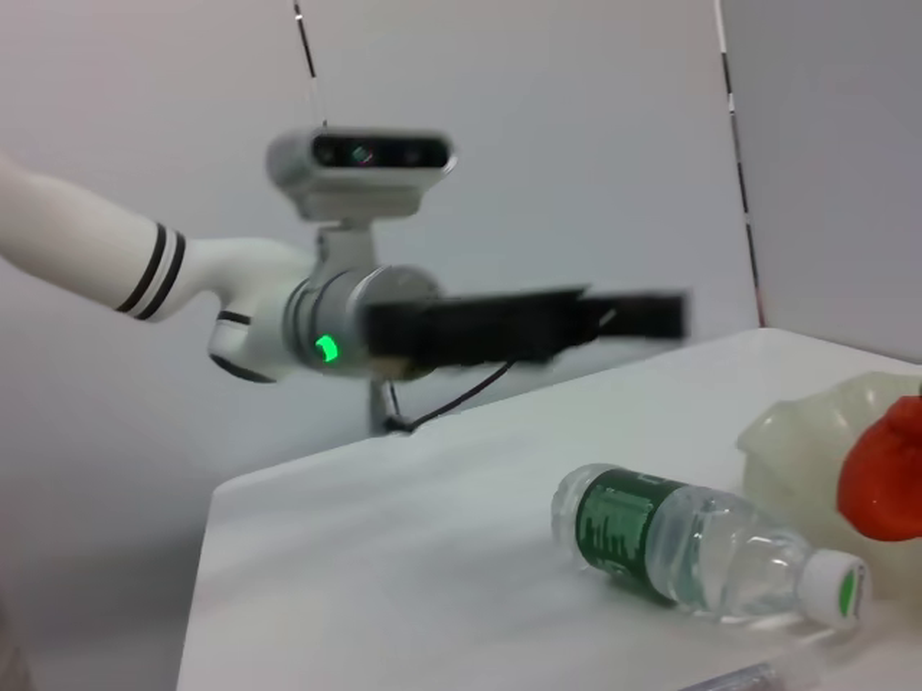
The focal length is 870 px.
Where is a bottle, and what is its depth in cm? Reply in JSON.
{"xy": [692, 547], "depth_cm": 42.8}
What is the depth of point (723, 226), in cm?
92.8
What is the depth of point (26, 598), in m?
0.847
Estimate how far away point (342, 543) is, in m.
0.638
